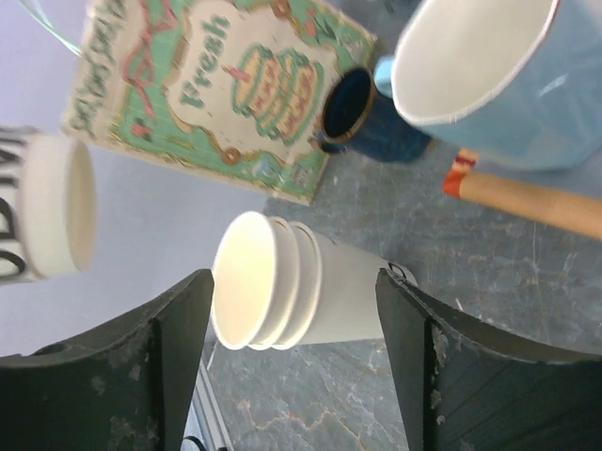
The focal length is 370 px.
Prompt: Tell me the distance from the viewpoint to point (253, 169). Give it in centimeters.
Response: 40.1 centimeters

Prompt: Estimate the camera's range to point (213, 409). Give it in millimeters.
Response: 558 millimeters

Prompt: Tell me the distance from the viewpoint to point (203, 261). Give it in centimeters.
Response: 62.7 centimeters

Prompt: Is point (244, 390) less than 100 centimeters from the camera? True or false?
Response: true

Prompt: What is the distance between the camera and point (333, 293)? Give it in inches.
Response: 9.2 inches

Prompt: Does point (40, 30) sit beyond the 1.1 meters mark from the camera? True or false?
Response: false

